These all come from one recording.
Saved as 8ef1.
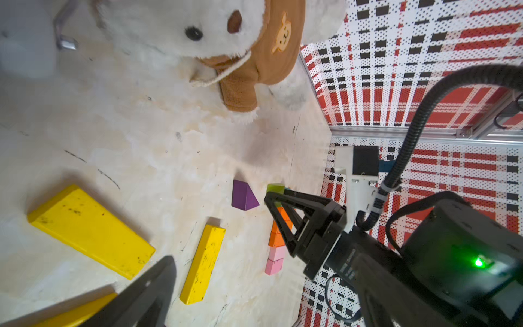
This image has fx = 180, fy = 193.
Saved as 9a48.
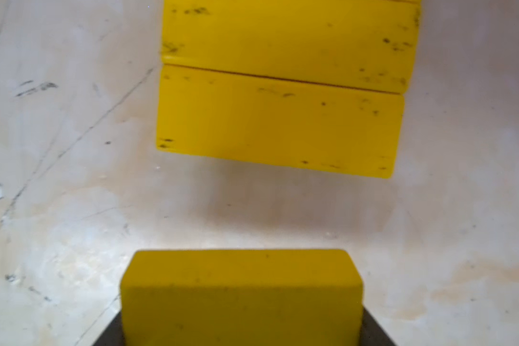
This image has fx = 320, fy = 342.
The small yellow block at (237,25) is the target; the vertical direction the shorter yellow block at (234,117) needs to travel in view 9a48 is up.
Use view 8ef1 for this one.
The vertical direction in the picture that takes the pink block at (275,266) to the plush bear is up.
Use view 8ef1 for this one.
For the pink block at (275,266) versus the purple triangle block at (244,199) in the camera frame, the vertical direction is down.
